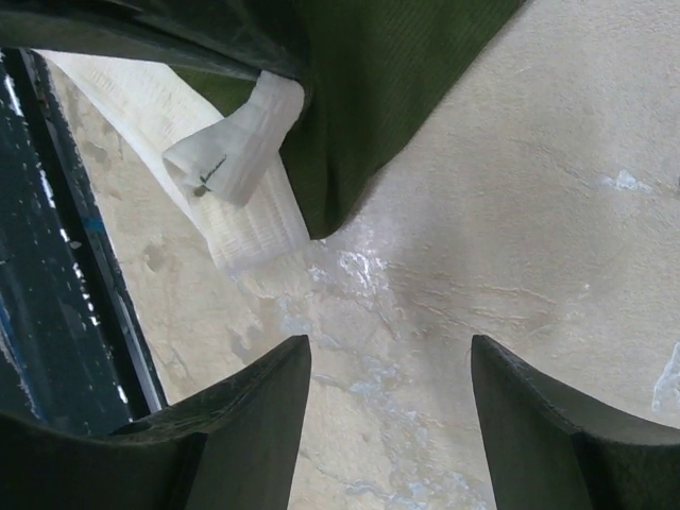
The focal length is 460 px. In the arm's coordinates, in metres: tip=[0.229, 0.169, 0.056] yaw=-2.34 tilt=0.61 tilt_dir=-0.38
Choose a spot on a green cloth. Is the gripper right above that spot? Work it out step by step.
Green cloth: at (394, 48)
Spot straight below the gripper: (419, 324)
Gap right in the picture: about -0.010 m
Gap up in the picture: about 0.109 m
Picture right, in the arm's axes = (cos(yaw), sin(yaw)) = (cos(-2.34), sin(-2.34)) = (-0.696, -0.718)
Picture up, in the arm's axes = (-sin(yaw), cos(yaw)) = (0.718, -0.696)
Move = gap right * picture right + gap up * picture up = -0.010 * (-0.696, -0.718) + 0.109 * (0.718, -0.696) = (0.085, -0.069) m
Target = tip + move = (0.229, 0.169) + (0.085, -0.069) = (0.314, 0.100) m
Length of the move = sqrt(0.085^2 + (-0.069)^2) = 0.109 m
Lined up (within 0.02 m)? 0.109 >= 0.02, so no
